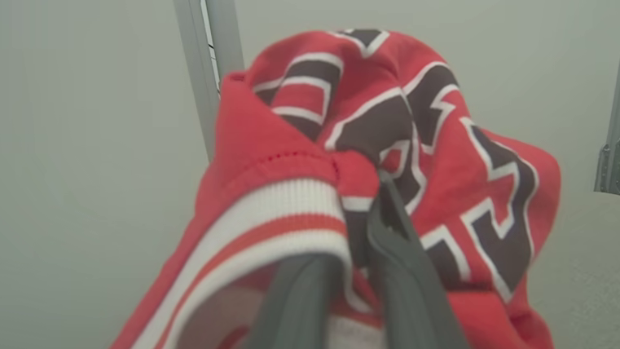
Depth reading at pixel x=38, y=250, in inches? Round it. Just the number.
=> 21
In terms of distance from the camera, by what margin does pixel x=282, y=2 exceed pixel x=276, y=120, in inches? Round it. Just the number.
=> 18
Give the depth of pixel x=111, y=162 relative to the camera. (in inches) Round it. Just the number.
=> 21
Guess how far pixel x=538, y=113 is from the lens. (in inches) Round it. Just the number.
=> 33
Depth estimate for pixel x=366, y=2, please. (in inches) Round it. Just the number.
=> 23
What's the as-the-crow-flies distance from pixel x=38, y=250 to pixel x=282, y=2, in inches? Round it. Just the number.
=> 18
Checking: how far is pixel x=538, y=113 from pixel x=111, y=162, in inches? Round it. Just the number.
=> 32
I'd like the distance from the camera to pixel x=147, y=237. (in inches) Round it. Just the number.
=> 23
